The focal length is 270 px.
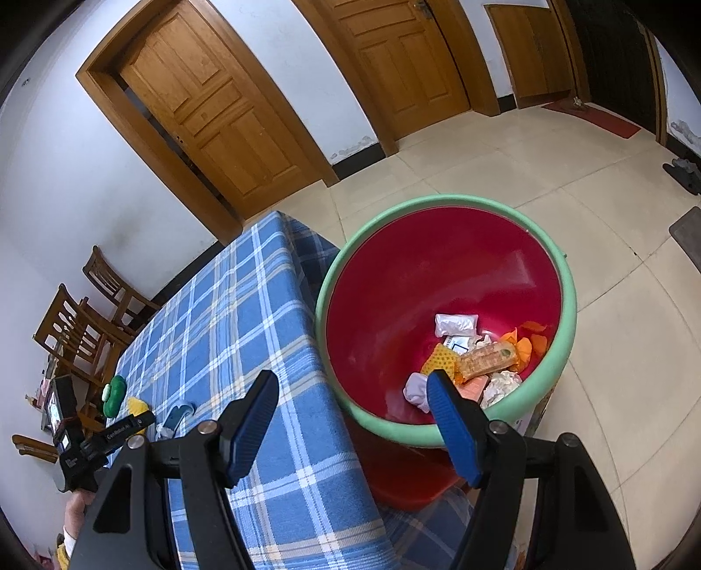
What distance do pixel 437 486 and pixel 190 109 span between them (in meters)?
2.239

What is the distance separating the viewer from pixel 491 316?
38.3 centimetres

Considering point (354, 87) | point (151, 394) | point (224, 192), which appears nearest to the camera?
point (151, 394)

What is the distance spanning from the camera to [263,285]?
0.298 meters

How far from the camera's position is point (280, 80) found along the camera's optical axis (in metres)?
1.098

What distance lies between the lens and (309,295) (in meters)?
0.292

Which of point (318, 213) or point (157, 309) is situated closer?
point (318, 213)

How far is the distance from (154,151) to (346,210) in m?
1.386

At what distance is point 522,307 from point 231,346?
0.362m

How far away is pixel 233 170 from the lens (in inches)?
67.84

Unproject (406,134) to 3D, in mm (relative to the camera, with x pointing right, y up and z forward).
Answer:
(408, 1265, 1680)

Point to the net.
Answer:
(136,404)

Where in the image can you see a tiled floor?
(635, 351)

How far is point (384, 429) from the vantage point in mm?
171

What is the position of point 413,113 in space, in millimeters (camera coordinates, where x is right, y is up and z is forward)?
(456, 1396, 1563)

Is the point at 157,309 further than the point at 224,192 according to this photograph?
Yes

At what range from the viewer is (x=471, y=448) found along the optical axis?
67 mm

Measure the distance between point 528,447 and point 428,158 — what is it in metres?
1.636

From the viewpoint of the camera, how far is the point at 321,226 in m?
1.432

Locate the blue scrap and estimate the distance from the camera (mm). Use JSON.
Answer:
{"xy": [178, 417], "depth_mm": 239}
